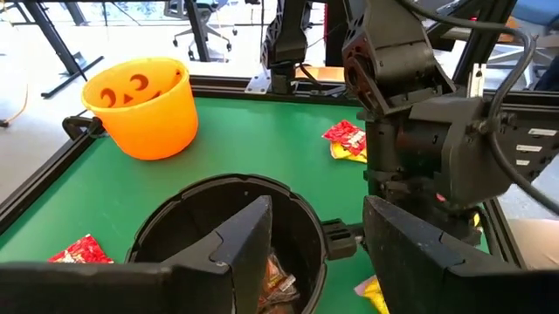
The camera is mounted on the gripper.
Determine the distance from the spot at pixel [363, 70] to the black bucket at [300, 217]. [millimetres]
roughly 153mm

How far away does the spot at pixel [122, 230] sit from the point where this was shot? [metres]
roughly 0.420m

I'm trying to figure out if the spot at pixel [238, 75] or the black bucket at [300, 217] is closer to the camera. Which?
the black bucket at [300, 217]

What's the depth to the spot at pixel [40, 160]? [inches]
roughly 70.4in

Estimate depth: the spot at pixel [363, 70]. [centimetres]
roughly 24.3cm

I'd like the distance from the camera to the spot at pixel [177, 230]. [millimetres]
roughly 295mm

